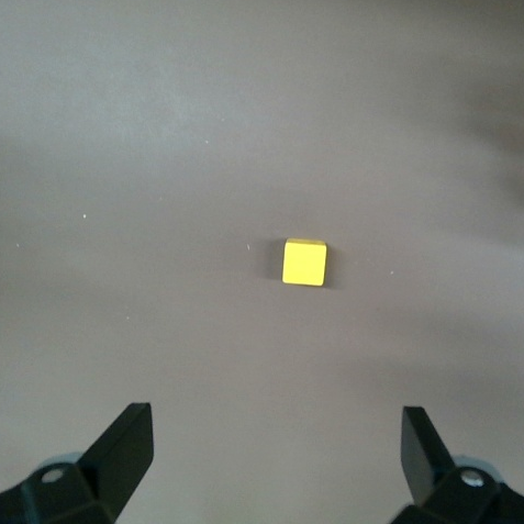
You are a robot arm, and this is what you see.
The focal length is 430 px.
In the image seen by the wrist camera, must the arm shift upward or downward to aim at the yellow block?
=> Up
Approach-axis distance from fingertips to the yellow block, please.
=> ~35.9 cm
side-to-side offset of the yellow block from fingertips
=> 0.9 cm right
